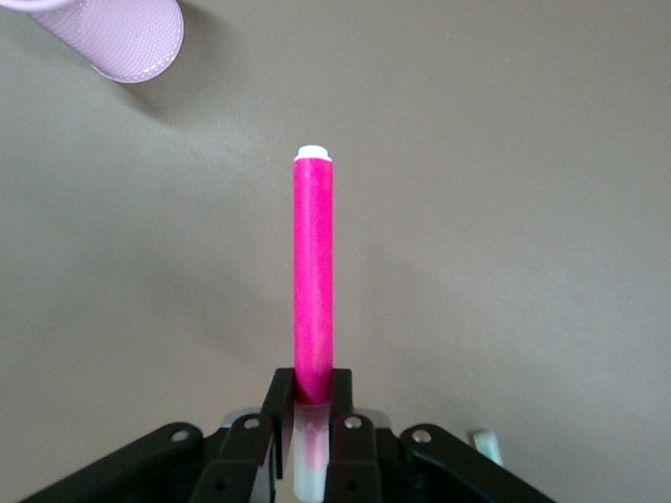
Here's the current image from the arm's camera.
Query: Which of the two, the spot at (245, 275) or the pink barrel at pixel (314, 272), is further from the camera?
(A) the pink barrel at pixel (314, 272) (B) the spot at (245, 275)
Result: B
Query: depth of the spot at (507, 260)
(A) 11.8 in (B) 17.1 in
Result: A
Query: Depth to the spot at (168, 486), please.
(A) 7.6 in (B) 4.1 in (C) 2.2 in (D) 14.0 in
Result: B
